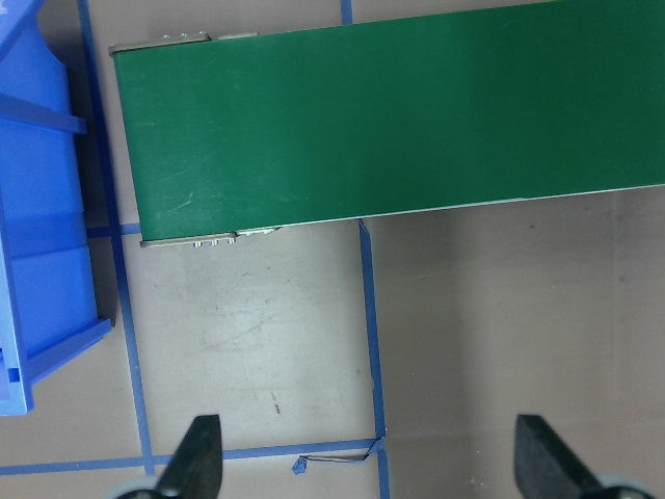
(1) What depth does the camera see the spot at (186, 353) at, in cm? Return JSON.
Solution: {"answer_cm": 48}
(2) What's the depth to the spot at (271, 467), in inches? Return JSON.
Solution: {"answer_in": 19}
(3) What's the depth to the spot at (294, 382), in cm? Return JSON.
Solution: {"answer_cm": 48}
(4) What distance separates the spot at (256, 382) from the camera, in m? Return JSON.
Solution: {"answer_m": 0.48}
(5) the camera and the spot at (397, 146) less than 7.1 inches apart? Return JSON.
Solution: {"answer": false}
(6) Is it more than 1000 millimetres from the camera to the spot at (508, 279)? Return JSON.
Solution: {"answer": false}
